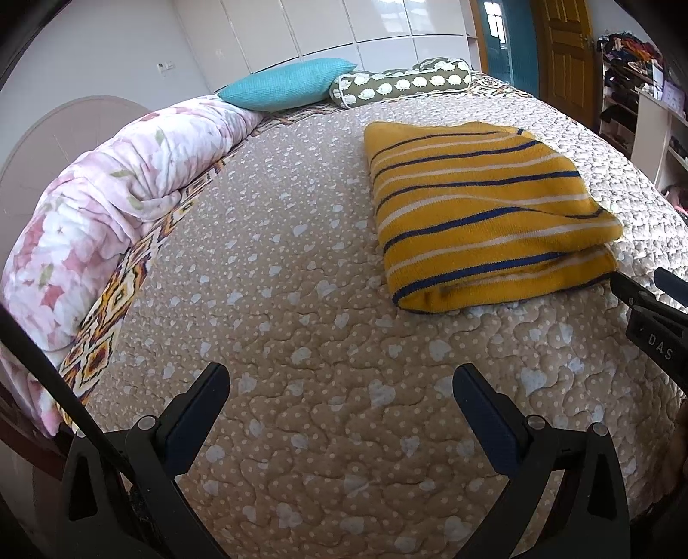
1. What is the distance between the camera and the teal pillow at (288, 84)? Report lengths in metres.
0.599
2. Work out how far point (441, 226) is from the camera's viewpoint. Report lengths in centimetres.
17.4
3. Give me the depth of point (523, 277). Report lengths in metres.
0.152
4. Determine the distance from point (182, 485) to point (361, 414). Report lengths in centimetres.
14.9
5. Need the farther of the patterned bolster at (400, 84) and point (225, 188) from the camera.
patterned bolster at (400, 84)
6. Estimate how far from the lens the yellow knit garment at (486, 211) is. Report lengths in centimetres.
16.6
